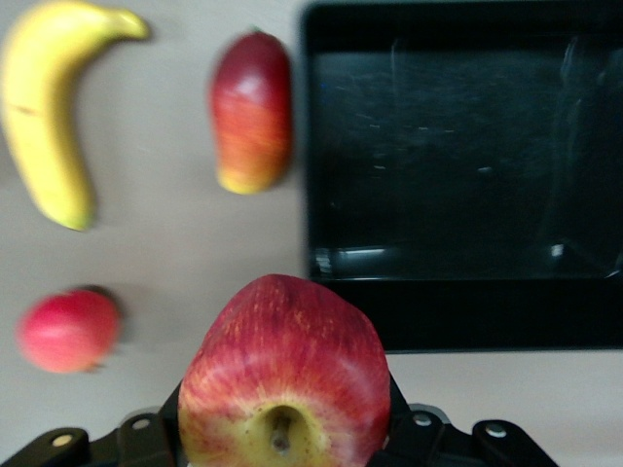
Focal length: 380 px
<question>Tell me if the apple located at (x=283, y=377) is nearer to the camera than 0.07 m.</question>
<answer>no</answer>
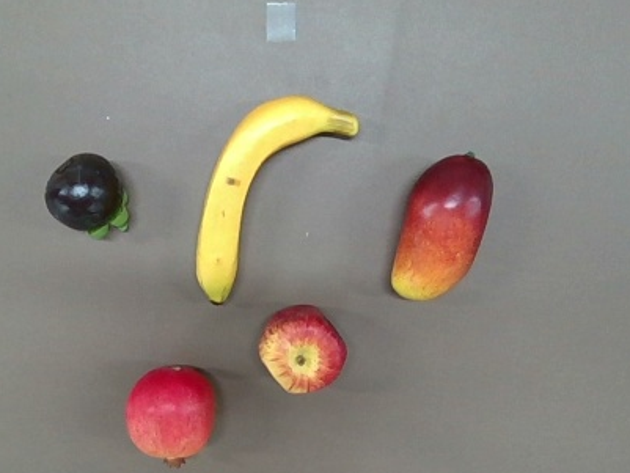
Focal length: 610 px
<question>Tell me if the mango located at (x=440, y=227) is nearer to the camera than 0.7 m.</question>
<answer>yes</answer>
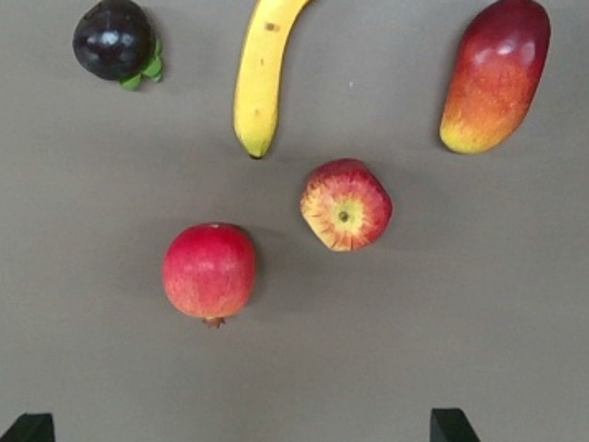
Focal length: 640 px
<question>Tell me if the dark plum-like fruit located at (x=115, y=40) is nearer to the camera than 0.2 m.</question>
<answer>no</answer>
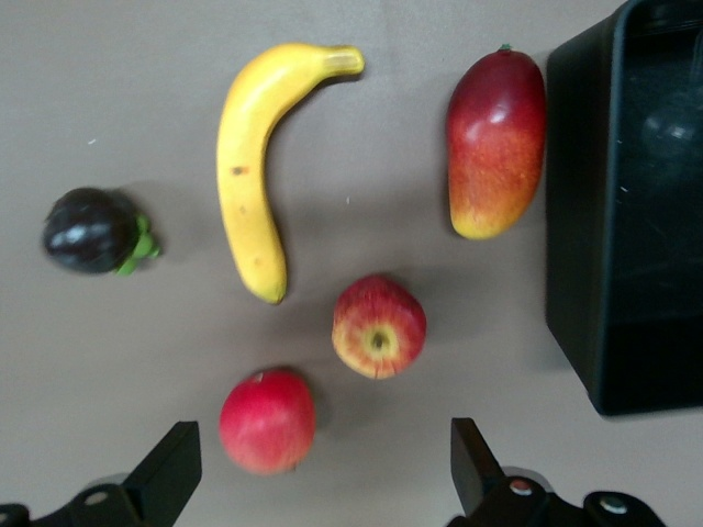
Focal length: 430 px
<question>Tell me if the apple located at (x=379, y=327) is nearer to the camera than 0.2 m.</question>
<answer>no</answer>
